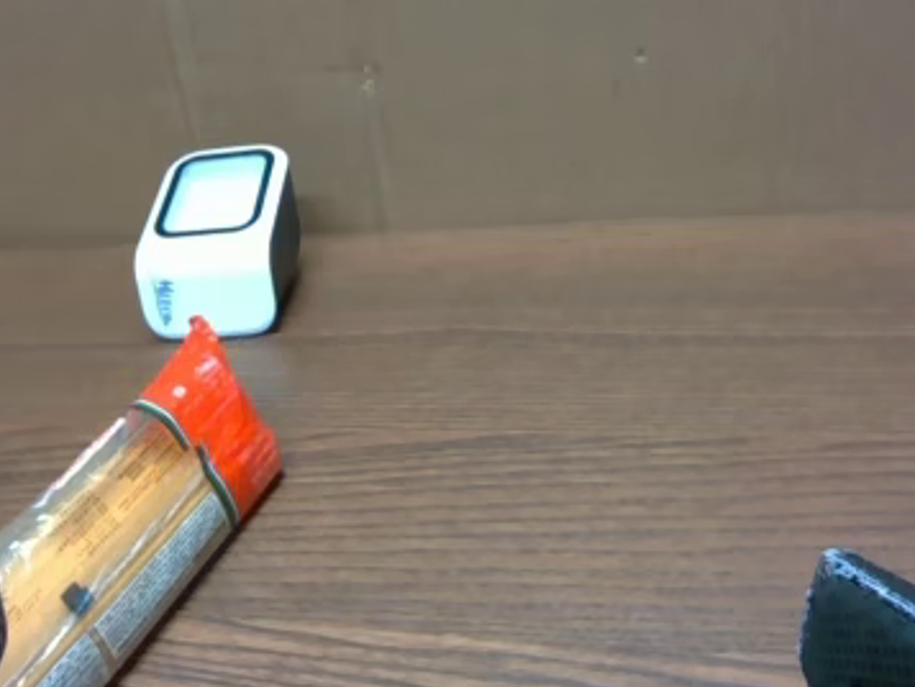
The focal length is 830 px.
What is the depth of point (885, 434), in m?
0.372
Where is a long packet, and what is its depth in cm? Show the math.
Position in the image: (124, 529)
Endpoints: (41, 494), (170, 604)
Size in the image = √((170 - 41)² + (604 - 494)²) = 170 px
Actual size ≈ 6.4 cm
Distance = focal length × actual size / size in the image = 830 × 6.4 / 170 = 31.2 cm
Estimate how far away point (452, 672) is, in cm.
29.3
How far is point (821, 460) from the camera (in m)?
0.362
